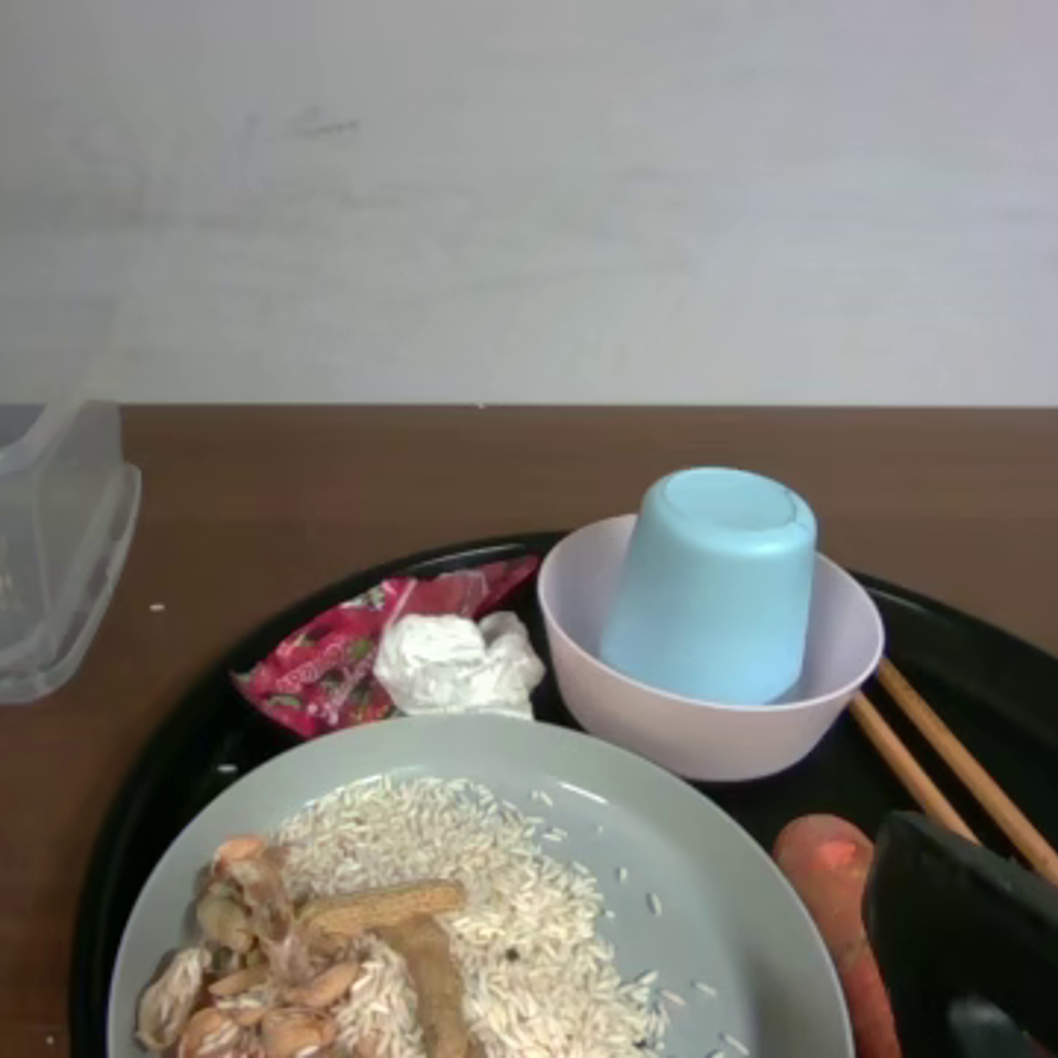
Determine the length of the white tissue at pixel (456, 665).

~2.4 in

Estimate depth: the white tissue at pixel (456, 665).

~13.7 in

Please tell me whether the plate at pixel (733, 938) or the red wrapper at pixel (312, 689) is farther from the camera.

the red wrapper

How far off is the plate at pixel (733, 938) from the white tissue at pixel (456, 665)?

~5.0 in

